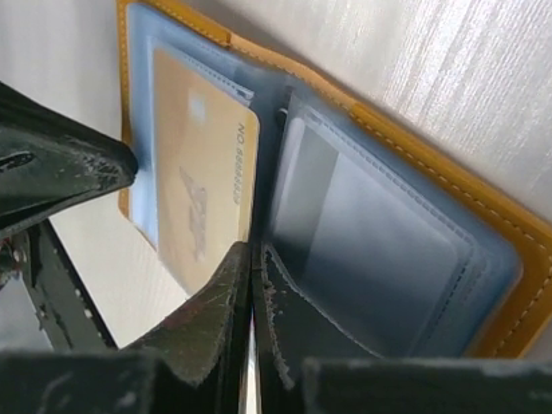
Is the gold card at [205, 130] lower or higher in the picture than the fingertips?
In the picture, the gold card at [205, 130] appears higher than the fingertips.
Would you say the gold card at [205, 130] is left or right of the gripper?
I'm going with left.
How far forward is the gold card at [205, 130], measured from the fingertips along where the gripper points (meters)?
Roughly 0.025 m ahead of the tips.
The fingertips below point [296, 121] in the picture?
Yes.
